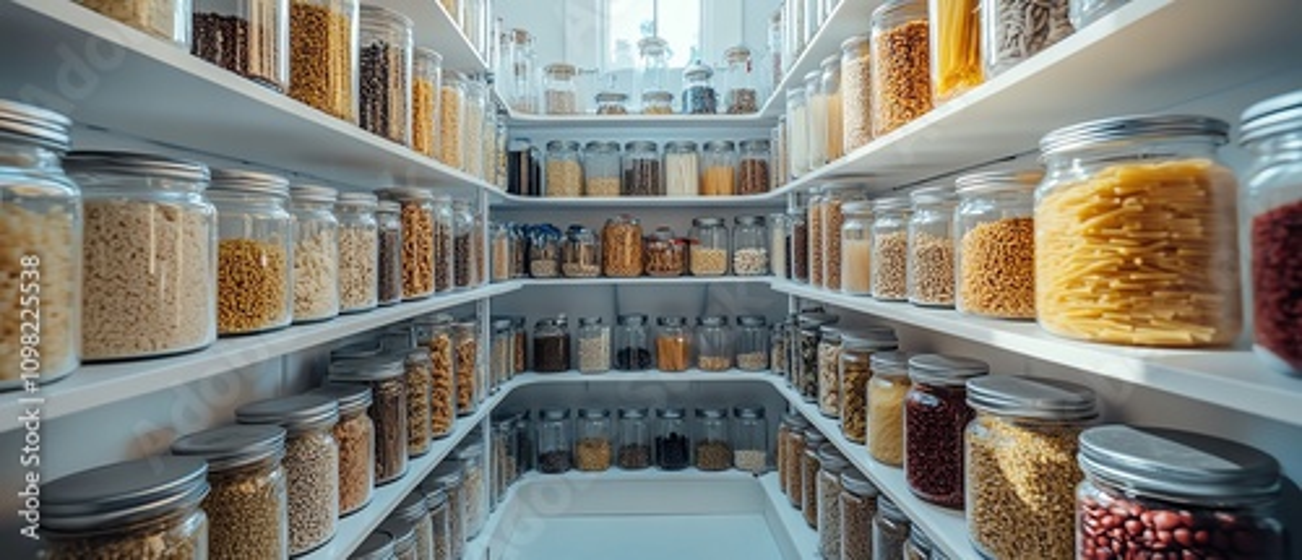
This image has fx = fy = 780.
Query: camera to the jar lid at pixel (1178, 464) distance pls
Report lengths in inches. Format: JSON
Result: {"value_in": 19.5}
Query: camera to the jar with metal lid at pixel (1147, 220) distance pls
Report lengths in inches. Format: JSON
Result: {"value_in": 19.4}
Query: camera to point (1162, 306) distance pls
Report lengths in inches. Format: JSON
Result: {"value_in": 19.2}
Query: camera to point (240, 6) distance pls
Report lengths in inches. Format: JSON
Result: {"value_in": 23.5}
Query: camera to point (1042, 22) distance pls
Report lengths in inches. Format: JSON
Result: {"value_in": 23.1}
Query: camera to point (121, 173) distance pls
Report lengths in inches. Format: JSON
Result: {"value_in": 20.0}
